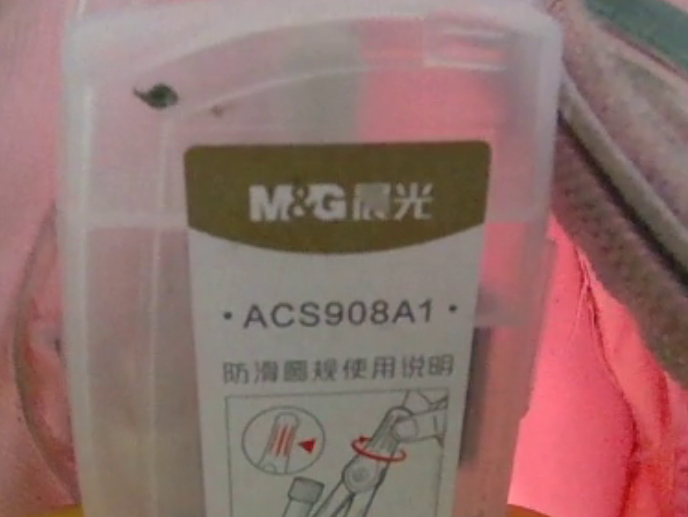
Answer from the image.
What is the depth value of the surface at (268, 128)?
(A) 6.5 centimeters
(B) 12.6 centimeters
A
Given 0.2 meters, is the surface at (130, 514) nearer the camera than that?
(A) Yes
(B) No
A
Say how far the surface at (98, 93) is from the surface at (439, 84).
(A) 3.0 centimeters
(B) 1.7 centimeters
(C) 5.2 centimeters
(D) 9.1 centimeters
A
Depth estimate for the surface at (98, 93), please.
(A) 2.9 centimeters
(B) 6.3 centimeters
B
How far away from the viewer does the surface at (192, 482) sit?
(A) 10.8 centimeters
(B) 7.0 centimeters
B
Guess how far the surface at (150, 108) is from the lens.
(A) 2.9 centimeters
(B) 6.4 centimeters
B
